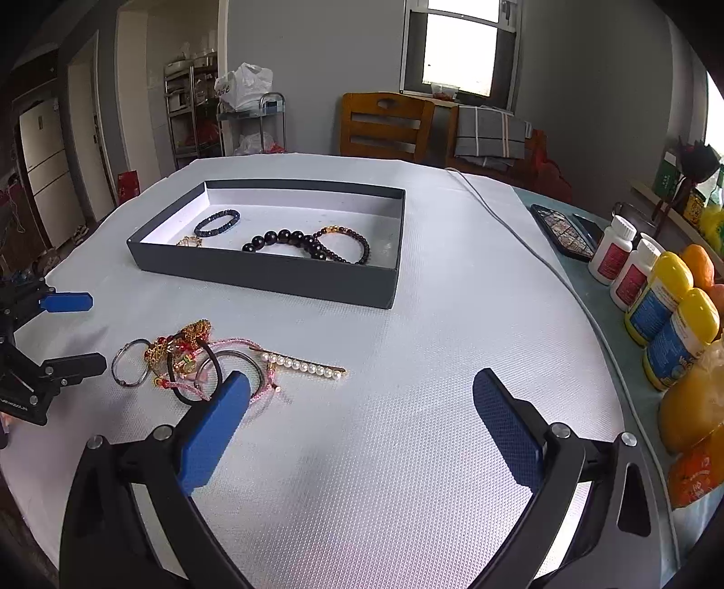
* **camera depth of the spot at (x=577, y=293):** 10.1 in
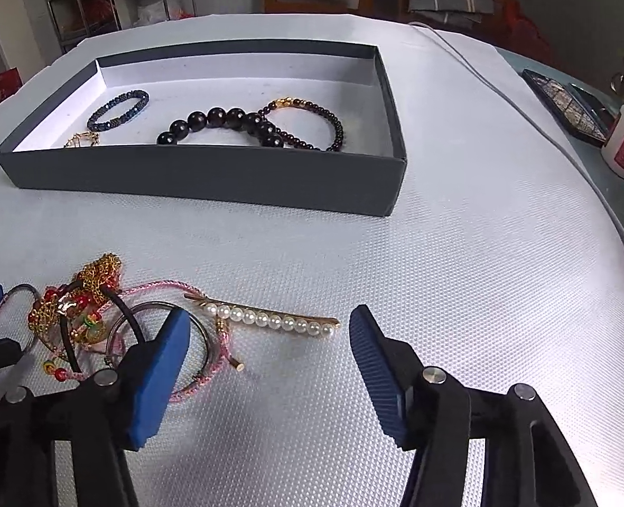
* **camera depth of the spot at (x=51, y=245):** 6.1 in
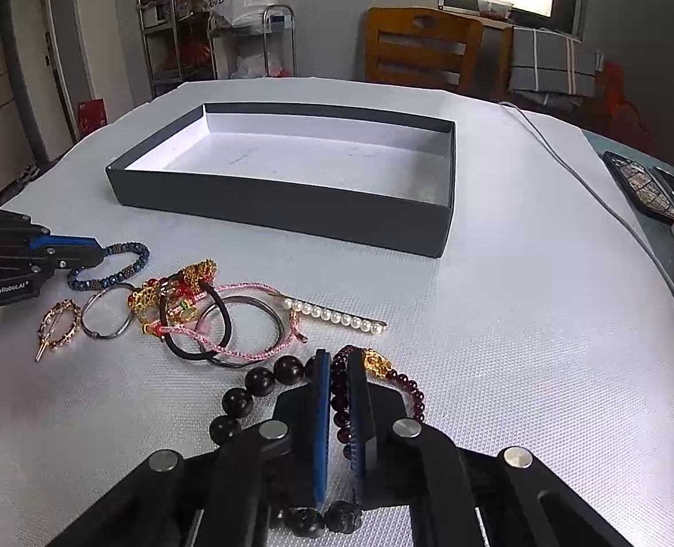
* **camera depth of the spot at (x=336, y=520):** 4.3 in
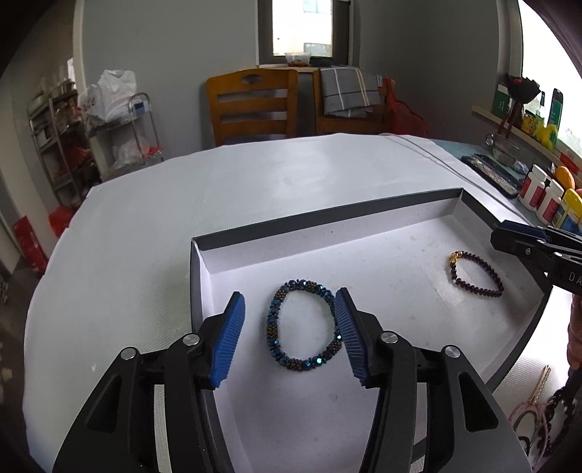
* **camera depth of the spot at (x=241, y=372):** 4.7 in
